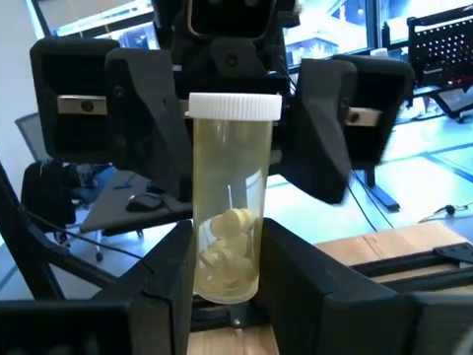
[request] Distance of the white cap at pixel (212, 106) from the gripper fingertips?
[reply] Roughly 4.4 cm.
